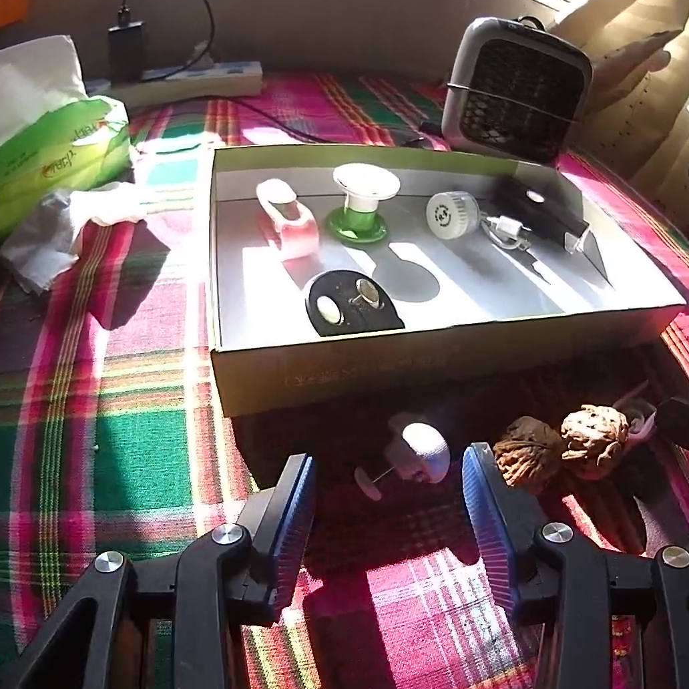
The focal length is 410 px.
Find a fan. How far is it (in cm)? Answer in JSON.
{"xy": [514, 89], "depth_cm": 28.1}
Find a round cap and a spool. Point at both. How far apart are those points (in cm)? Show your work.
Round cap: pixel (450, 216), depth ≈ 21.8 cm
Spool: pixel (364, 203), depth ≈ 19.8 cm
Offset across the image ≈ 4.7 cm
Depth offset = 21.8 - 19.8 = 2.0 cm
Straight-line distance = √(offset across the image² + depth offset²) = √(4.7² + 2.0²) = 5.1 cm
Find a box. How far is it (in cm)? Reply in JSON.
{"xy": [444, 356], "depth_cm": 14.5}
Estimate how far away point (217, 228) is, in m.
0.197
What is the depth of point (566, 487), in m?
0.147
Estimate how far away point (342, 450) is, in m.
0.139
